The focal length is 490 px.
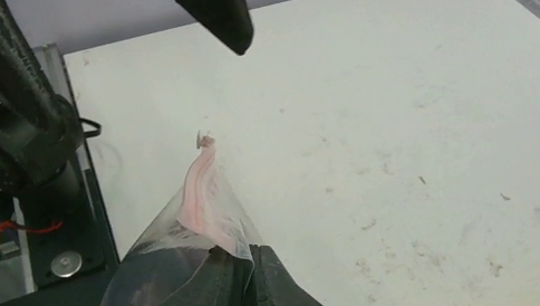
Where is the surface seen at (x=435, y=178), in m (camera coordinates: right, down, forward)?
(0.191, 0.030, 0.565)

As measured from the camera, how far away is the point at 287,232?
0.509m

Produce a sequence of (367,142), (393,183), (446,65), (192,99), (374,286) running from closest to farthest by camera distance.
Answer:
1. (374,286)
2. (393,183)
3. (367,142)
4. (192,99)
5. (446,65)

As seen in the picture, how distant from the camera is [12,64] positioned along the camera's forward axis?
0.486 ft

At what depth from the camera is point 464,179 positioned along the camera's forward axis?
56.5 centimetres

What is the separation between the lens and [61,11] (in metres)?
0.677

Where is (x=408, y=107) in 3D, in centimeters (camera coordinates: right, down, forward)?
(17.9, -5.8, 64.1)

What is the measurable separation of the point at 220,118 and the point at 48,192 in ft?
0.766

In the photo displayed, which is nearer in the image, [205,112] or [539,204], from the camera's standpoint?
[539,204]

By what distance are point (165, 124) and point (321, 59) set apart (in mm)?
243

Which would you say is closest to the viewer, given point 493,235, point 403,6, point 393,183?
point 493,235

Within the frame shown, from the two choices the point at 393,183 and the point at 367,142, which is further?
the point at 367,142

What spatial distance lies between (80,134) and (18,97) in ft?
1.043

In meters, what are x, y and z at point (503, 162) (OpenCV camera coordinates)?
(0.277, 0.012, 0.584)

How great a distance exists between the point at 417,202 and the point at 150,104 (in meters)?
0.354

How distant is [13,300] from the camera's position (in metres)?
0.439

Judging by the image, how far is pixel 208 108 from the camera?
632mm

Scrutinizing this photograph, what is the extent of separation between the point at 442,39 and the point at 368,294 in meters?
0.440

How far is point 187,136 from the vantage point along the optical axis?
59.7 centimetres

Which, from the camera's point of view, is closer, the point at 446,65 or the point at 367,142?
the point at 367,142

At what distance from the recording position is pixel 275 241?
19.77 inches

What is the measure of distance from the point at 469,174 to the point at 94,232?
1.394 feet

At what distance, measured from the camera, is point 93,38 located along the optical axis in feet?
2.375
